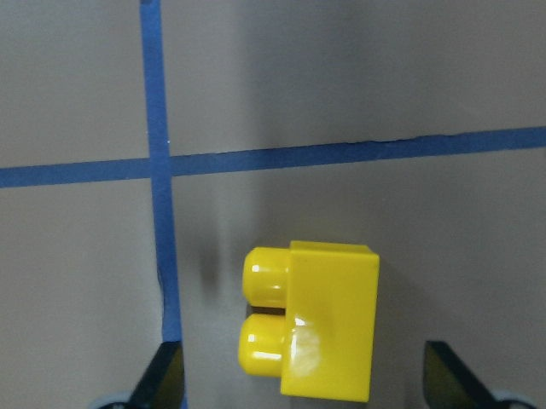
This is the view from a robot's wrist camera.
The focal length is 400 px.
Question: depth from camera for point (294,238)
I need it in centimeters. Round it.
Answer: It's 20 cm away.

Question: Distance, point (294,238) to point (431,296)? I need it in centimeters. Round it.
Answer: 7 cm

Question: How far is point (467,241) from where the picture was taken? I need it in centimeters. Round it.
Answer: Looks like 19 cm.

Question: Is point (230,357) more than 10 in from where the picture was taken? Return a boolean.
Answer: False

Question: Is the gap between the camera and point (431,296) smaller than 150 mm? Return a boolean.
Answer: False

